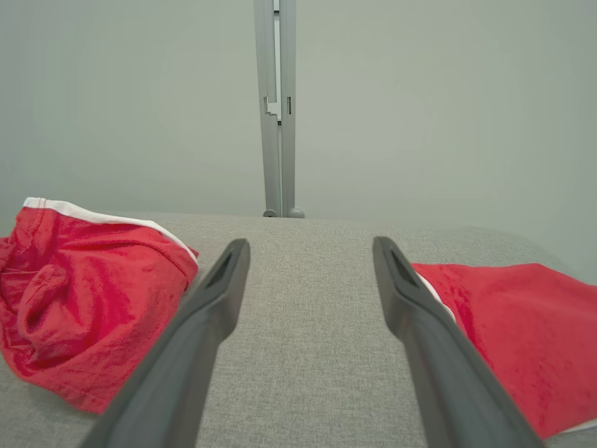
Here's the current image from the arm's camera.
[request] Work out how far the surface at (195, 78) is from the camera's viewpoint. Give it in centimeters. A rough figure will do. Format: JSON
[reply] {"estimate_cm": 64}
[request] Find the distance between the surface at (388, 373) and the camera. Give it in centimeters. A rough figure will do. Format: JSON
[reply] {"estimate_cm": 23}
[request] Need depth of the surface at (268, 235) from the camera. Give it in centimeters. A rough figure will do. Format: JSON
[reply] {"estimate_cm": 41}
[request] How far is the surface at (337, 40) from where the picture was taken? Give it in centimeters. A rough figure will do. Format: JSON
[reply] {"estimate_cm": 59}
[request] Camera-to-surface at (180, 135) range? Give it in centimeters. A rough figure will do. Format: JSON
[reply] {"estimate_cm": 70}
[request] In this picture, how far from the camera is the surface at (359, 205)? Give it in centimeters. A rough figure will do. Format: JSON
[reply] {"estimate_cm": 76}
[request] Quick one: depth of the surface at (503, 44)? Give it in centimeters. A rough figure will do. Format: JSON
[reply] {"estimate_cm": 56}
